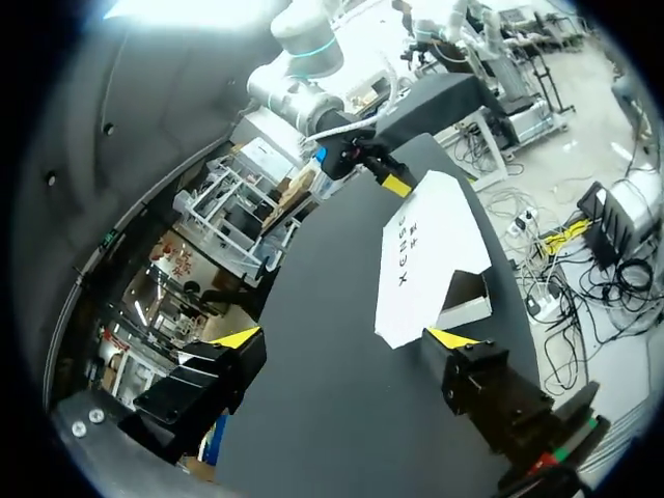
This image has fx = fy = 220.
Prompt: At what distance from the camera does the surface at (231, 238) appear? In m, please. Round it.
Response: about 3.0 m

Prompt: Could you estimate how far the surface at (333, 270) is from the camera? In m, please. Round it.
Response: about 0.5 m

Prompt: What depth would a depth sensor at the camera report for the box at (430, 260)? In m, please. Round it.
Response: about 0.2 m

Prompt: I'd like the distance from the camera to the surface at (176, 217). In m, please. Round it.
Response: about 2.8 m

